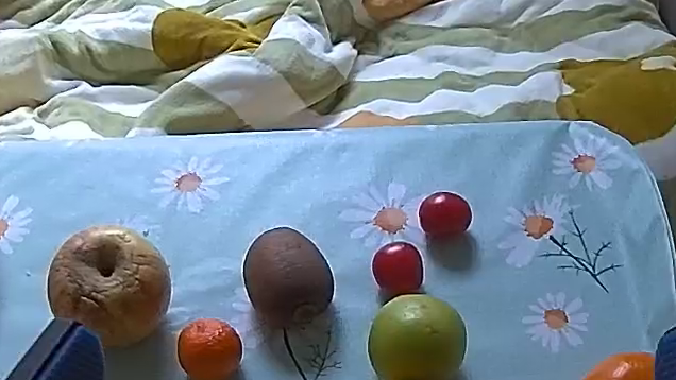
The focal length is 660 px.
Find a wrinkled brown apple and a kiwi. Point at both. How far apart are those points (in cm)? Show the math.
Wrinkled brown apple: at (111, 282), depth ~ 32.5 cm
Kiwi: at (288, 278), depth ~ 35.6 cm
Offset across the image ~ 9.3 cm
Depth offset = 35.6 - 32.5 = 3.1 cm
Total distance = sqrt(offset across the image**2 + depth offset**2) = sqrt(9.3**2 + 3.1**2) = 9.8 cm
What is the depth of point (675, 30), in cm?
119.2
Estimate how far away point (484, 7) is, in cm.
97.7
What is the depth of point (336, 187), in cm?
45.6
